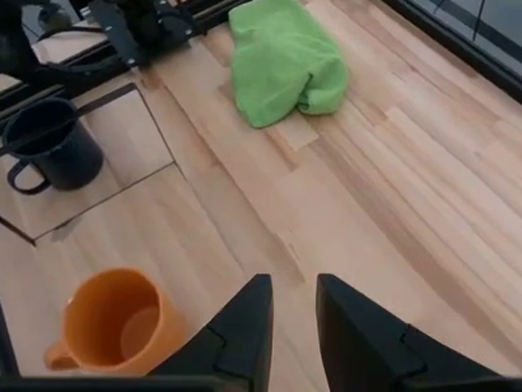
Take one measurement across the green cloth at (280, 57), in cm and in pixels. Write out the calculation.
True span ≈ 16.2 cm
Endpoints: (231, 68), (337, 46)
Span in the image = sqrt((337 - 231)^2 + (68 - 46)^2) = 108 px
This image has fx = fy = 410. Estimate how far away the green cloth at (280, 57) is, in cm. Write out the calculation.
Depth = focal length * true span / span in the image = 410 * 16.2 / 108 = 61.5 cm
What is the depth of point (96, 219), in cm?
50.4
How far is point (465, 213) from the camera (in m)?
0.497
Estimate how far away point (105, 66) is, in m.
0.672
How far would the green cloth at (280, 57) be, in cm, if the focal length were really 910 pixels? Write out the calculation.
Depth = focal length * true span / span in the image = 910 * 16.2 / 108 = 136.5 cm
